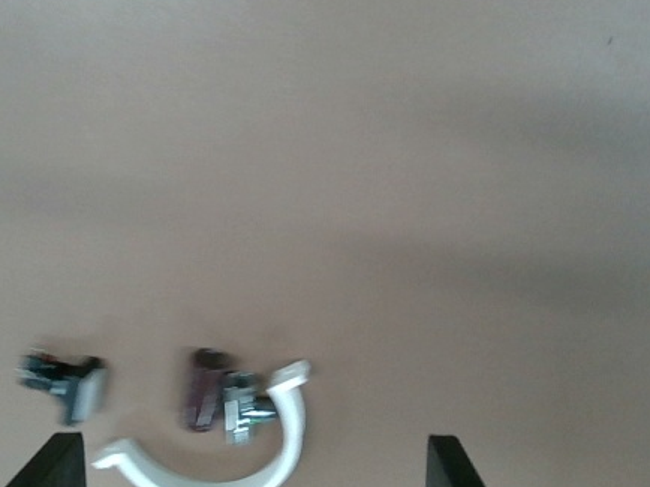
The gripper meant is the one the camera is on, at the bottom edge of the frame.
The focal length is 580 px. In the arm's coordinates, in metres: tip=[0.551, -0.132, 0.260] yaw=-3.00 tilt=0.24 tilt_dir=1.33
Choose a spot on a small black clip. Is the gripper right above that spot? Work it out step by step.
Small black clip: at (65, 381)
Spot straight below the gripper: (310, 221)
Error right in the picture ≈ -0.196 m
Error up in the picture ≈ -0.128 m
Picture right, in the arm's axes = (cos(yaw), sin(yaw)) = (cos(-3.00), sin(-3.00)) = (-0.990, -0.141)
Picture up, in the arm's axes = (-sin(yaw), cos(yaw)) = (0.141, -0.990)
Move = error right × picture right + error up × picture up = -0.196 × (-0.990, -0.141) + (-0.128) × (0.141, -0.990) = (0.176, 0.154) m
Target = tip + move = (0.551, -0.132) + (0.176, 0.154) = (0.727, 0.022) m
Distance to move = √(0.176² + 0.154²) = 0.234 m
Lined up (within 0.02 m)? 0.234 ≥ 0.02, so no
